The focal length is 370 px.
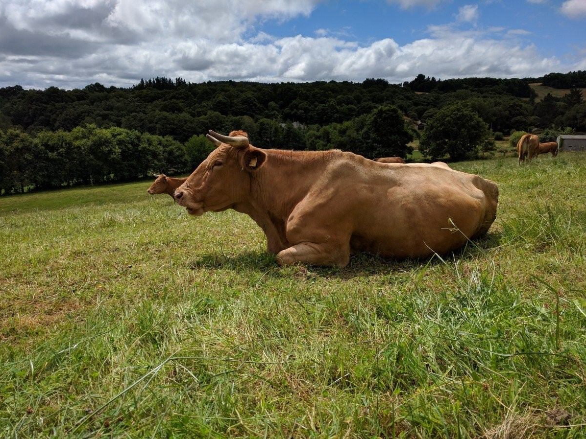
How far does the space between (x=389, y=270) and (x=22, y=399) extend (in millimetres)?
4011

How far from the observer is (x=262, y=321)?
3.28 m

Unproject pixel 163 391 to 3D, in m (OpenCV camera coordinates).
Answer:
(-0.82, 1.09, 2.35)

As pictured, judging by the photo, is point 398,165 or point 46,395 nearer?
point 46,395

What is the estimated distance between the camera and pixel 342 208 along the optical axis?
5418mm

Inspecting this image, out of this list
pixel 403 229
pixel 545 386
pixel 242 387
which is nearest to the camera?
pixel 545 386

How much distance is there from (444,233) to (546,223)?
4.22 ft

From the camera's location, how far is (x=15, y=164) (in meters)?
60.7

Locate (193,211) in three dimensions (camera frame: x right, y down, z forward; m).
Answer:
(-1.62, -0.14, 6.04)

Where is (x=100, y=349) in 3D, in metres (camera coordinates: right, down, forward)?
(-1.51, 1.02, 2.91)

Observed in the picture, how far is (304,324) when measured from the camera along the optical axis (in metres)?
3.24

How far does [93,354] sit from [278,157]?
163 inches

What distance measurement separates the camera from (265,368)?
2.57m

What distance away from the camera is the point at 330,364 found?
8.25ft

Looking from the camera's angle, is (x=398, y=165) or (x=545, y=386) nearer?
(x=545, y=386)

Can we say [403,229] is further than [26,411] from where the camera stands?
Yes

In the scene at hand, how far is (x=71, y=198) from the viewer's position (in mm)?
46967

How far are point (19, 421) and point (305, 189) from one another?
4.40 m

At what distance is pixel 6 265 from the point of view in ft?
19.1

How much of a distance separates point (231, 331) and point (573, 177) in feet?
33.9

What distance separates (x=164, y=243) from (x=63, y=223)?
22.2 feet

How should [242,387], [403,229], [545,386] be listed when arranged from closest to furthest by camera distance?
[545,386] → [242,387] → [403,229]

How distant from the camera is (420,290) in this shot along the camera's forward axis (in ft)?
12.1
